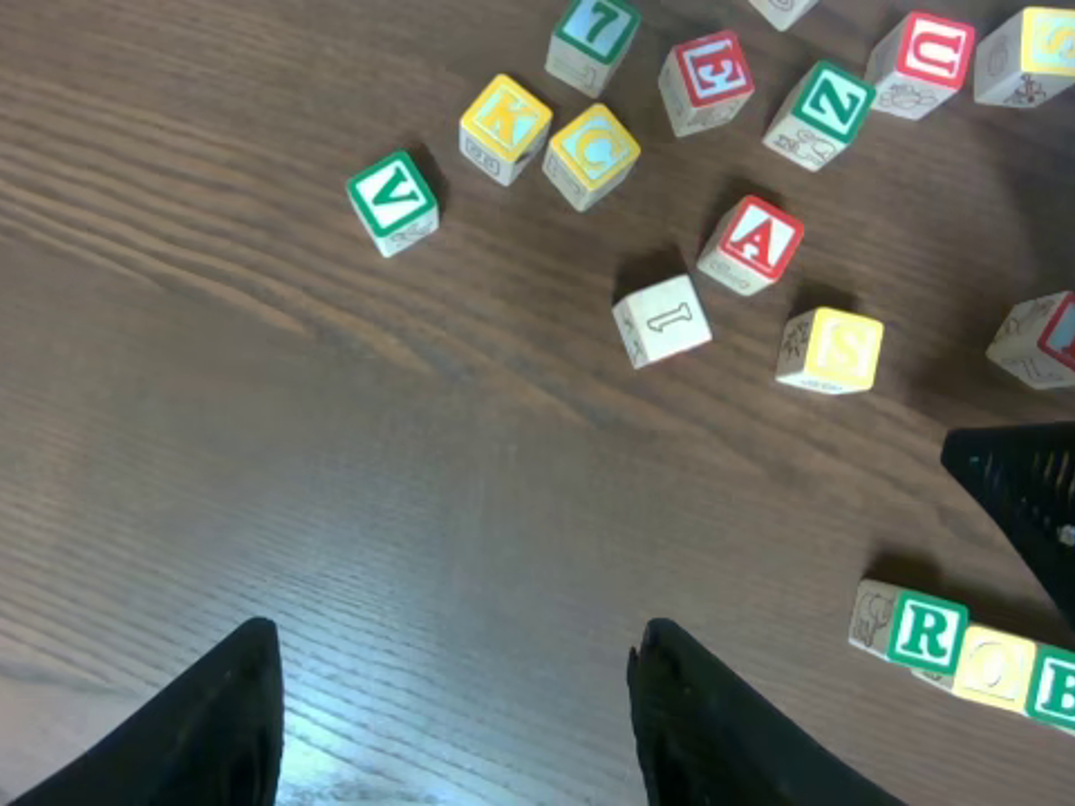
Operator: Measure the width of the yellow-faced cube at column 507, row 115 from the image. Give it in cm. Answer in a sentence.
Robot: Edge to edge, the yellow-faced cube at column 507, row 115 spans 3.4 centimeters.
Operator: At what distance from the camera does the block at column 1055, row 343 appear, in cm? Answer in a sentence.
Robot: The block at column 1055, row 343 has a depth from the camera of 30.6 centimeters.
Operator: what's the real distance the yellow-faced cube at column 507, row 115 to the block at column 1055, row 343
Give it in cm. Answer in a sentence.
Robot: In the real scene, the yellow-faced cube at column 507, row 115 and the block at column 1055, row 343 are separated by 25.4 centimeters, point to point.
